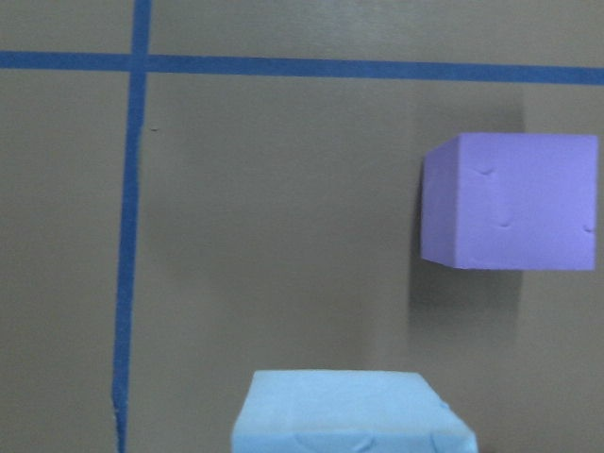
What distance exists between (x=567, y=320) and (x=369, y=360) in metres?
0.12

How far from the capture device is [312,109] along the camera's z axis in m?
0.25

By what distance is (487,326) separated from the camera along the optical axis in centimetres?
25.1

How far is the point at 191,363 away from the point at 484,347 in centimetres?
17.0

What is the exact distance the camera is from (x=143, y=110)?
25.3 centimetres

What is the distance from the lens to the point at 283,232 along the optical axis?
9.94 inches

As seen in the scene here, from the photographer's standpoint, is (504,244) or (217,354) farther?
(217,354)

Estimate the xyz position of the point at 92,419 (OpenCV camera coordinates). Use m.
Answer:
(-0.123, 0.114, 0.254)

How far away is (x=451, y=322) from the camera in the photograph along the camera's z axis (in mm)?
251

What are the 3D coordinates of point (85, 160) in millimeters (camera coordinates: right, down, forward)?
(-126, -37, 253)

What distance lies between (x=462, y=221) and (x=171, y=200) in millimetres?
160

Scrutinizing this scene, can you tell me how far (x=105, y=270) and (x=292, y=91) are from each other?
151 mm

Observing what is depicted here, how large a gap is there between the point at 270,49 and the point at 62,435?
0.841 ft

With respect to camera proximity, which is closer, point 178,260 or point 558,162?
point 558,162

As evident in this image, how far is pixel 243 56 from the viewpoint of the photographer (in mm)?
252

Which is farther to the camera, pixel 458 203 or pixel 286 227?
pixel 286 227

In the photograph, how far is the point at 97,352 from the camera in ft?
0.83

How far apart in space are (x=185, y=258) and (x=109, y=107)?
9.8 cm

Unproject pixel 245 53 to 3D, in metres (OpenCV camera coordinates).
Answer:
(-0.033, -0.099, 0.252)

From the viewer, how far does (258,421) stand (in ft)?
0.40

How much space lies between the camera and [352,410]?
0.423ft
